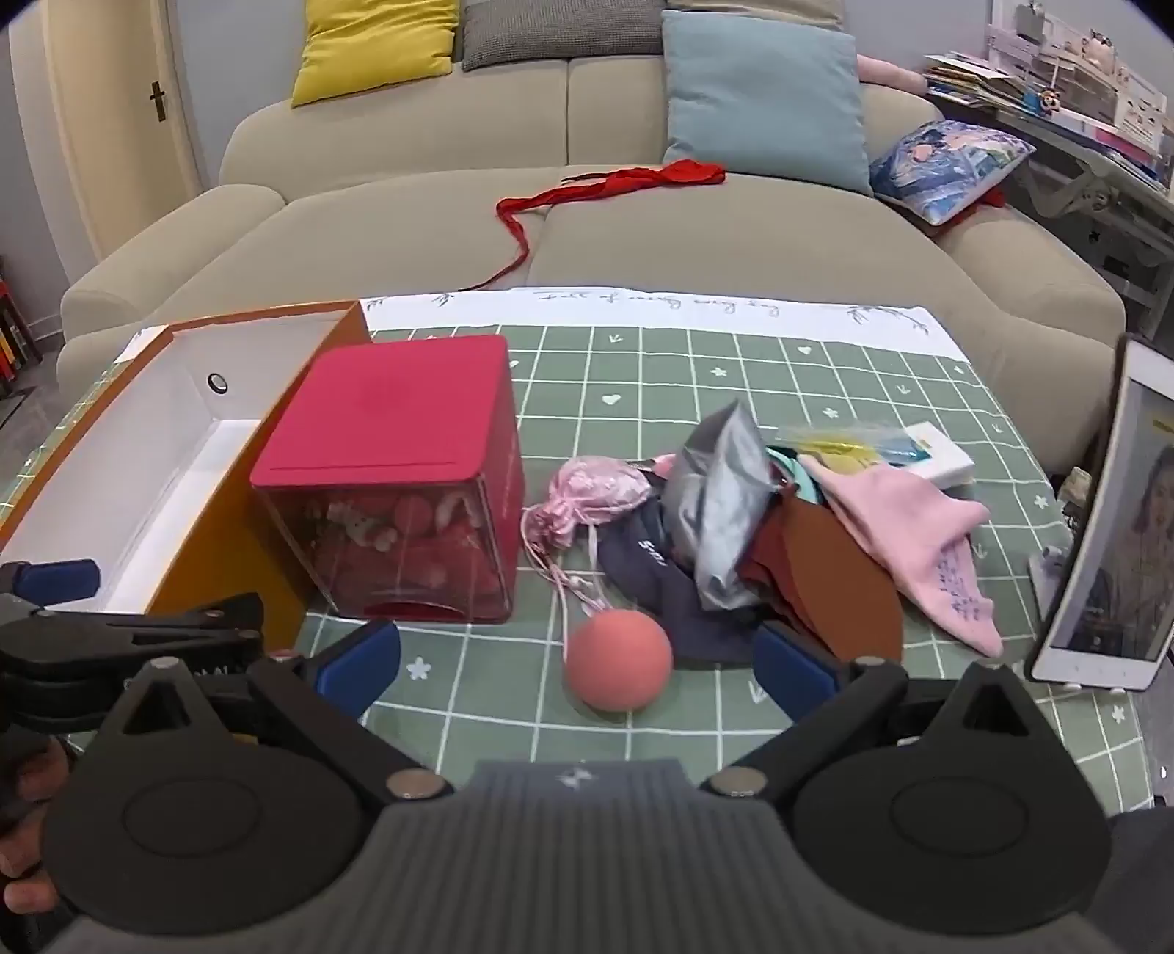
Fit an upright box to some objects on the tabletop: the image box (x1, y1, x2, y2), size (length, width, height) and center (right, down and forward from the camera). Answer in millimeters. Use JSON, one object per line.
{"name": "red plastic box", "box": [252, 335, 524, 622], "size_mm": [115, 110, 116], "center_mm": [-95, 6, 295]}
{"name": "pink ball", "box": [564, 610, 673, 712], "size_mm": [49, 40, 44], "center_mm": [15, 94, 255]}

